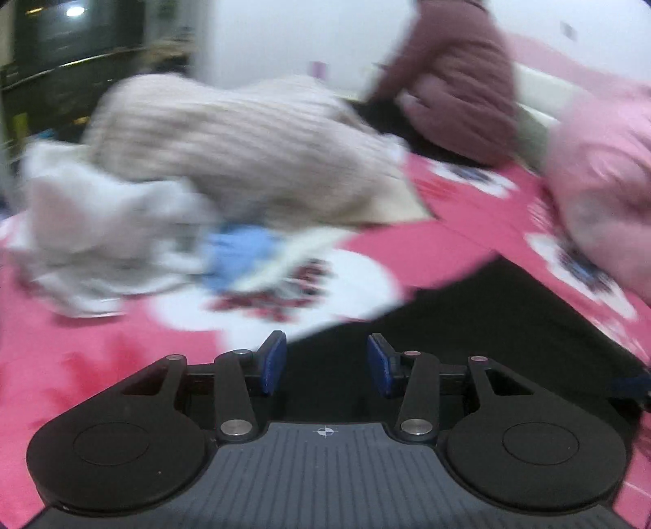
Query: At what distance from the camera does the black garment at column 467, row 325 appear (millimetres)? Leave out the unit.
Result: 243
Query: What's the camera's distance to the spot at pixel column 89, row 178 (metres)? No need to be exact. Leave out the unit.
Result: 0.21
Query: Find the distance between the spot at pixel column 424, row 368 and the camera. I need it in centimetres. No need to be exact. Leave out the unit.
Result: 9
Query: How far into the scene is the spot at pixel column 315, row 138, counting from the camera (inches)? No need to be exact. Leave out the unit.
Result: 11
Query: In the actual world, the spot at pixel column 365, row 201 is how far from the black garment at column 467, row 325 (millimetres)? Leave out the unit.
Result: 185
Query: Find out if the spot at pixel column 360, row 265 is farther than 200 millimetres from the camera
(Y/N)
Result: Y
